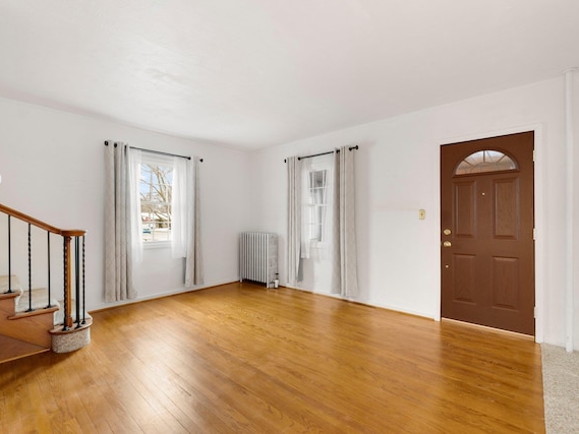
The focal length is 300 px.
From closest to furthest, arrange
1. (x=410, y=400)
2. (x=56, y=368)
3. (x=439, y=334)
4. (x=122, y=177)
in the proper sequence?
(x=410, y=400) → (x=56, y=368) → (x=439, y=334) → (x=122, y=177)

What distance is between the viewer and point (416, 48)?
7.94 ft

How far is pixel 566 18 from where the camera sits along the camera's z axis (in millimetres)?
2092

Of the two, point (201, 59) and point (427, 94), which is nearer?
point (201, 59)

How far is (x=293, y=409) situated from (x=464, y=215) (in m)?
2.87

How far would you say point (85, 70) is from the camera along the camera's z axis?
2736mm

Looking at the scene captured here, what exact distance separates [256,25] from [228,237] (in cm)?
414

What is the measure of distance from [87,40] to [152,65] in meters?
0.50

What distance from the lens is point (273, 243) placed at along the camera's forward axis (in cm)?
548

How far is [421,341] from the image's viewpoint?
3101 mm

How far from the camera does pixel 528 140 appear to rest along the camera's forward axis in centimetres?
311

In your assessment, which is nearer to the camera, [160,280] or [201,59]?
[201,59]

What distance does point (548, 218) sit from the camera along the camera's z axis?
3002 mm

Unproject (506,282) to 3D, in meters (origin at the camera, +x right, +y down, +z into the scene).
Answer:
(2.39, 0.72, 3.27)

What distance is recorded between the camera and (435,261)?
370 cm

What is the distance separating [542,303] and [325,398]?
2538 mm

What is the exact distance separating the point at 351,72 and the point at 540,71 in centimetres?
181

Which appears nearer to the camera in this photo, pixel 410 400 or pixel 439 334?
pixel 410 400

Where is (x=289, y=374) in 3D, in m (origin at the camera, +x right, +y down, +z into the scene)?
(0.00, 1.31, 2.45)

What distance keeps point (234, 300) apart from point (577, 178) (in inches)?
171

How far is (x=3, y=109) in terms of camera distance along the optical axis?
3.38m

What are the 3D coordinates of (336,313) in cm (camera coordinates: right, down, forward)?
(63, 130, 397)

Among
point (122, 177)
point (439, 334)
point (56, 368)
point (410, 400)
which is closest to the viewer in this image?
point (410, 400)
